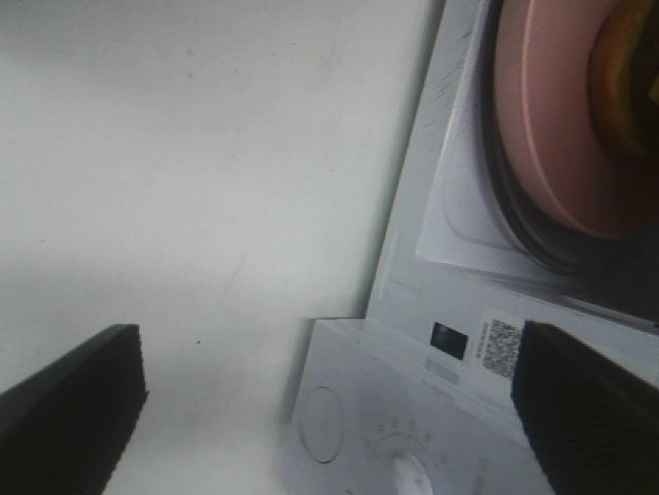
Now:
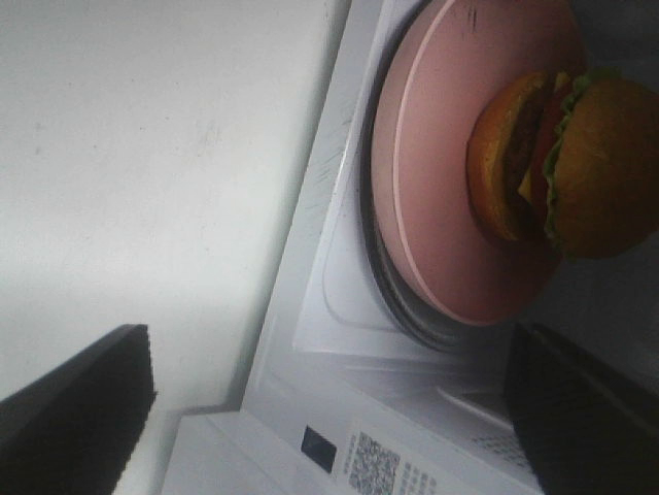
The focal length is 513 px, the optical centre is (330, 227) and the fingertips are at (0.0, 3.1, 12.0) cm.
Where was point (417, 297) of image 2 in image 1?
[539, 211]
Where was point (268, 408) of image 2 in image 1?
[393, 313]
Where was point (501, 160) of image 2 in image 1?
[629, 65]
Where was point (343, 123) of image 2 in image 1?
[463, 36]
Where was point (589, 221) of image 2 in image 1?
out of view
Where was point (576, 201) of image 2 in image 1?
out of view
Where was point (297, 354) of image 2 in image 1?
[420, 262]
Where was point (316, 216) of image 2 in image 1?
[436, 131]
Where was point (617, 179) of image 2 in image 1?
out of view
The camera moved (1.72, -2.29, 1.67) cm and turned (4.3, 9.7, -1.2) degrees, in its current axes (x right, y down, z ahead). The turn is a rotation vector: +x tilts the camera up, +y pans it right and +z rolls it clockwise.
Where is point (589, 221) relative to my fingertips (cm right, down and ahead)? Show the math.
Same point in image 1: out of view, so can't triangulate
Depth by eye ≈ 27.5 cm
Right of the camera = (x - centre x) × depth / focal length = (589 - 330) × 27.5 / 513 = 13.9 cm
Down from the camera = (y - centre y) × depth / focal length = (221 - 227) × 27.5 / 513 = -0.3 cm
From the fingertips = (right, down, depth) - fingertips = (13.9, -0.3, 27.5) - (0.0, 3.1, 12.0) = (13.9, -3.4, 15.5) cm
Between the fingers? no
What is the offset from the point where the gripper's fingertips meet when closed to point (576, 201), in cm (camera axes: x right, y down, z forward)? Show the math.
Same point in image 1: out of view, so can't triangulate
Depth by eye ≈ 27.4 cm
Right of the camera = (x - centre x) × depth / focal length = (576 - 330) × 27.4 / 513 = 13.1 cm
Down from the camera = (y - centre y) × depth / focal length = (201 - 227) × 27.4 / 513 = -1.4 cm
From the fingertips = (right, down, depth) - fingertips = (13.1, -1.4, 27.4) - (0.0, 3.1, 12.0) = (13.1, -4.5, 15.4) cm
Between the fingers? no
